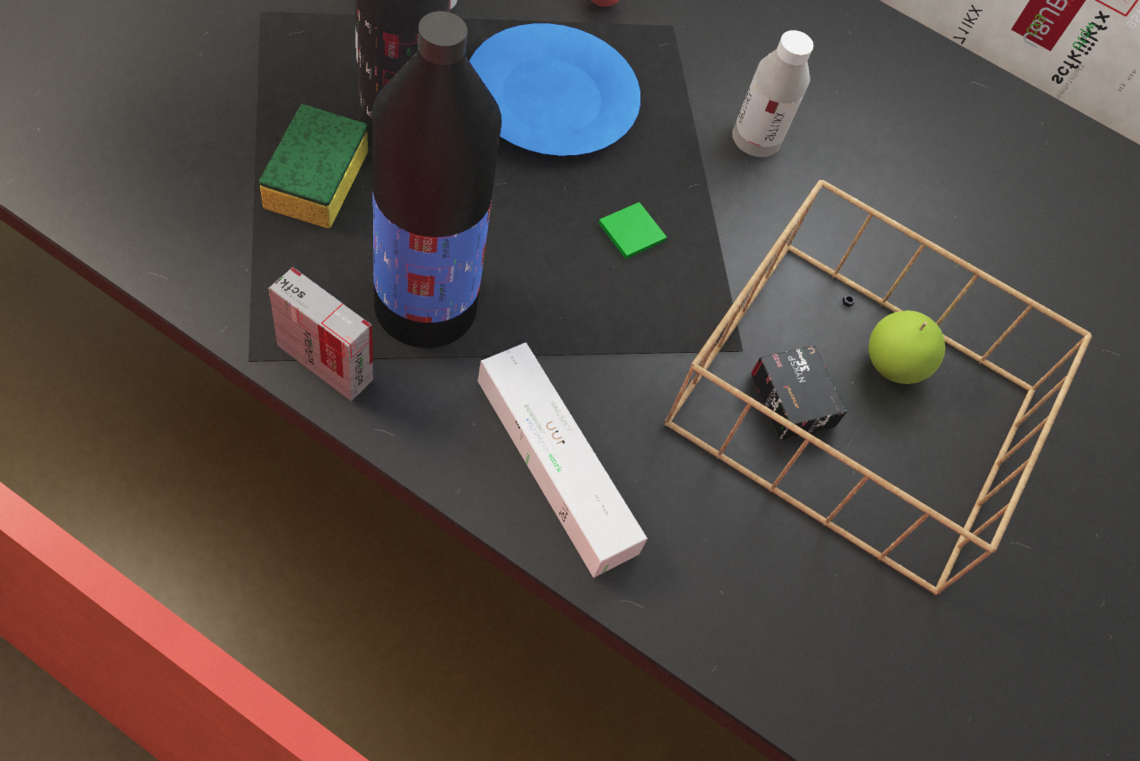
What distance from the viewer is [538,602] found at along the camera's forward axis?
1.63 meters

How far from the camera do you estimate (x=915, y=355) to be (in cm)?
94.4

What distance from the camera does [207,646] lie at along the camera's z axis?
0.61 meters

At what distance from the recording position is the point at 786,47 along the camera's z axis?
999mm

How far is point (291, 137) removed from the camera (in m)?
0.98

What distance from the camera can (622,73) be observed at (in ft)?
3.64

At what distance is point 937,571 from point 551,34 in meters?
0.63

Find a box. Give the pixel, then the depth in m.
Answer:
(322, 333), 0.840 m

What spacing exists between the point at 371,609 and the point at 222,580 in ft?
0.71

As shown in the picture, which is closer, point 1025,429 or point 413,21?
point 413,21

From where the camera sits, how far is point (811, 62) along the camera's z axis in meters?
1.18

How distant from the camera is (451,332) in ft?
3.04

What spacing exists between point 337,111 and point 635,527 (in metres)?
0.50

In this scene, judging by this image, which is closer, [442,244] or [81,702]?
[442,244]

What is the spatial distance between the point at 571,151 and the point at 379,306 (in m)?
0.26

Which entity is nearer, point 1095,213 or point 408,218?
point 408,218

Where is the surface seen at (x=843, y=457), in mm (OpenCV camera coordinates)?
(204, 57, 829)

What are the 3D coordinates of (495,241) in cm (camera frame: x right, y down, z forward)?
(-6.7, -12.5, 100.1)
